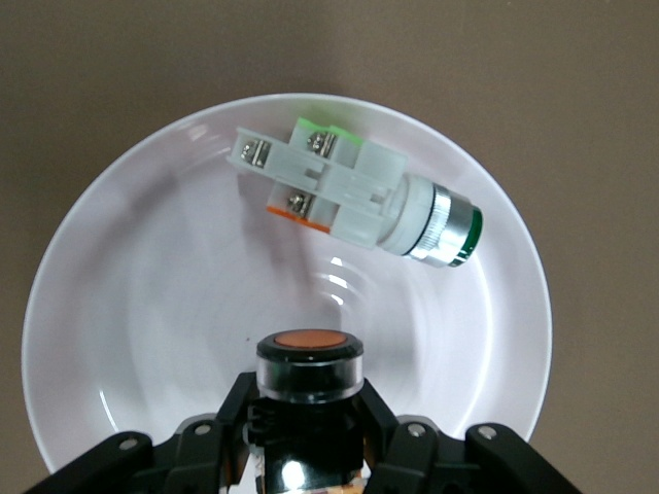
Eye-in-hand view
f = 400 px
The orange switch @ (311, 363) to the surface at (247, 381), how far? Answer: 1.7 inches
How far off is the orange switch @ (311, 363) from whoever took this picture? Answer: 4.6 inches
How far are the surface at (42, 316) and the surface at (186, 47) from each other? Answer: 4.0 inches
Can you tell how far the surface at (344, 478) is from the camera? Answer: 4.5 inches
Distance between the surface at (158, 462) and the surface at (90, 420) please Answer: 2.0 inches
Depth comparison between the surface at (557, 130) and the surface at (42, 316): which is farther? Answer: the surface at (557, 130)
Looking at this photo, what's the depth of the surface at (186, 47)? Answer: 5.4 inches
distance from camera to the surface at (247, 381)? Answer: 5.8 inches
